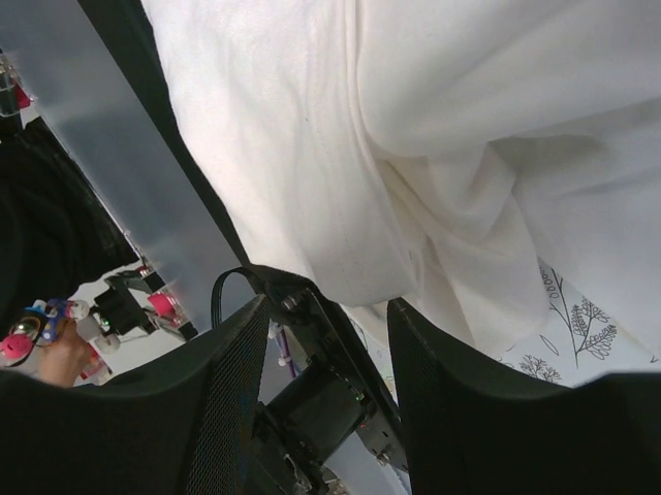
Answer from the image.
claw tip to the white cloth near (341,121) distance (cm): 7
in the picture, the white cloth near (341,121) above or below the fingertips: above
